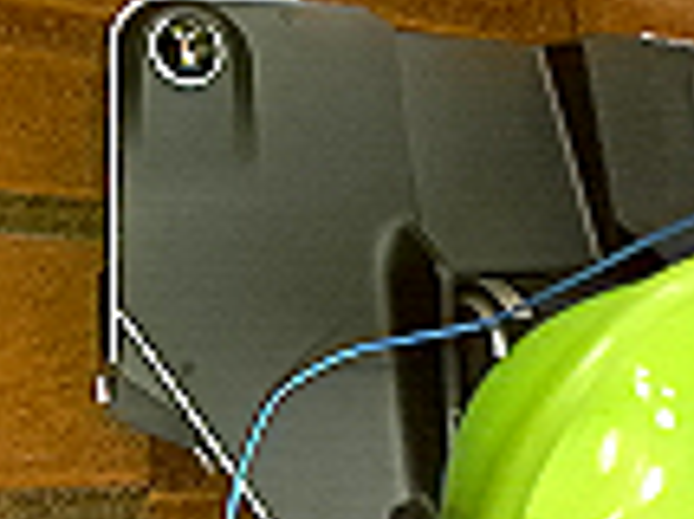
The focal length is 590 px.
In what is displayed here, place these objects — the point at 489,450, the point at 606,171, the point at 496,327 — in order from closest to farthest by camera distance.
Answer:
the point at 489,450, the point at 496,327, the point at 606,171

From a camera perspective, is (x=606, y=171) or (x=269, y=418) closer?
(x=269, y=418)

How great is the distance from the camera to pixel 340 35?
484mm

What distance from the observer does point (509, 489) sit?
10.6cm

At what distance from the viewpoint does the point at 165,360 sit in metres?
0.390

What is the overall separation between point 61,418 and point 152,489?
133mm

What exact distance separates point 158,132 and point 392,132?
0.590 ft

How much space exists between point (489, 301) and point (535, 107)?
26.9 centimetres

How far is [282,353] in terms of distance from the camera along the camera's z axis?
408 millimetres

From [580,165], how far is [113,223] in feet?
1.359

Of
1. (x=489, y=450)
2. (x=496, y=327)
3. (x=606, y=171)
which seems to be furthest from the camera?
(x=606, y=171)

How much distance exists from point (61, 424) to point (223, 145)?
0.412 metres

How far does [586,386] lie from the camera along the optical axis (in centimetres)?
10.7

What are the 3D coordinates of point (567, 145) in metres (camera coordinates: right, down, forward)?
(0.210, -0.108, 0.567)

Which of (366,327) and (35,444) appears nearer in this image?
(366,327)

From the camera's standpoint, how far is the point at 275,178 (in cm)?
44.1

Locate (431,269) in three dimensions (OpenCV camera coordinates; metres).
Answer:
(0.059, 0.007, 0.414)

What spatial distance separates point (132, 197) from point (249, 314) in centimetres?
11.5

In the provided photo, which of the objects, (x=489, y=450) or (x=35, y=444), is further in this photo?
(x=35, y=444)

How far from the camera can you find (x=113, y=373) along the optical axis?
40.0cm

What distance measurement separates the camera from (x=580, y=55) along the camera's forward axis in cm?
56.2

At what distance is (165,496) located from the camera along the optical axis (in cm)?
68.0

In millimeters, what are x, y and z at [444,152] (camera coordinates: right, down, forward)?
(86, -95, 529)
